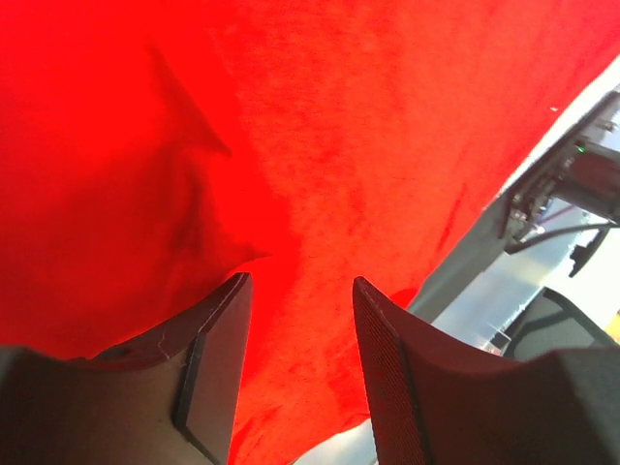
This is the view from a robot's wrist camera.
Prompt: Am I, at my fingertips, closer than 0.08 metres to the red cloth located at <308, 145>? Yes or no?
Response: Yes.

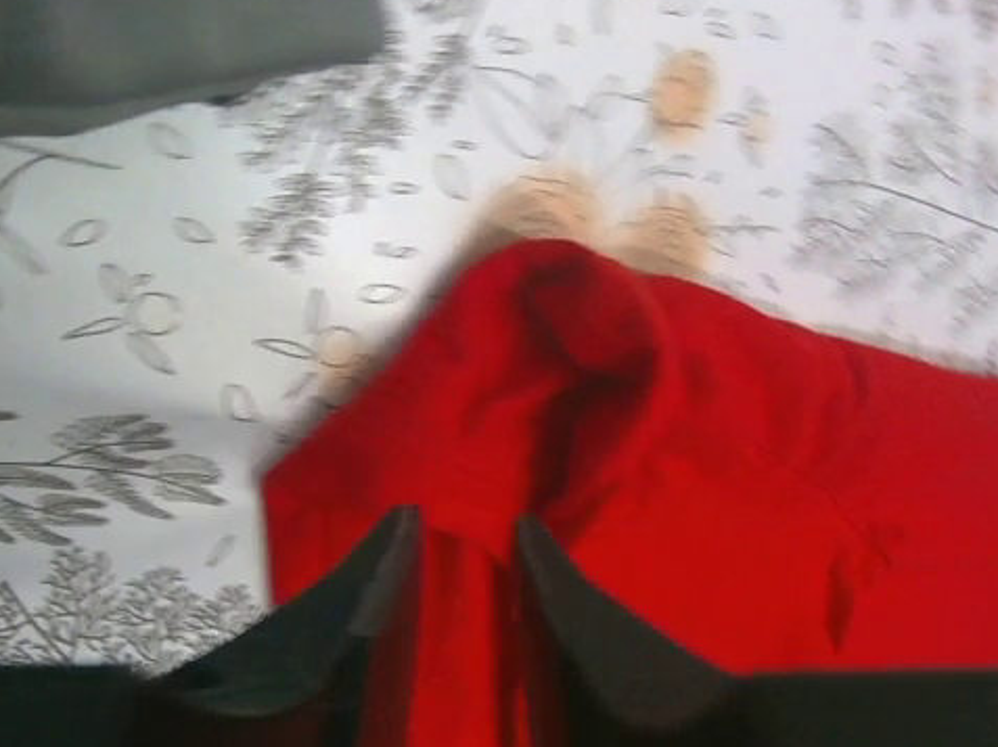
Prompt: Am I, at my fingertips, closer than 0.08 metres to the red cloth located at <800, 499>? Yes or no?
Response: No.

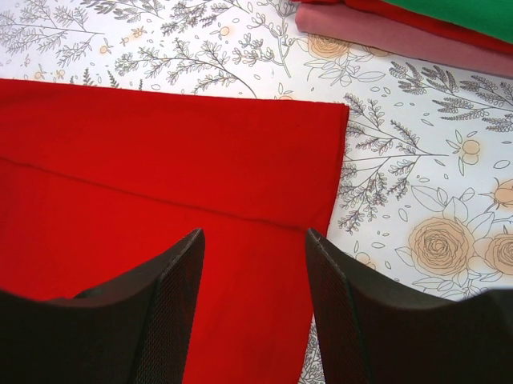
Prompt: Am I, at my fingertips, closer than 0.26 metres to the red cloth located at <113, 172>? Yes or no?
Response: Yes.

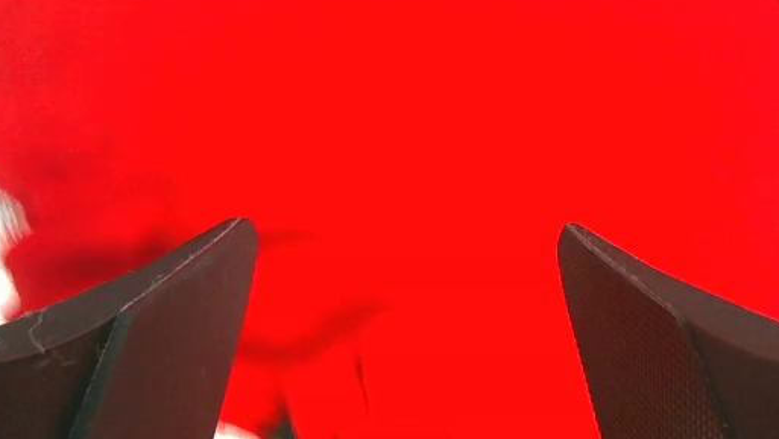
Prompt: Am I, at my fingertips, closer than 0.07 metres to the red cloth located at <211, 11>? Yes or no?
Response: No.

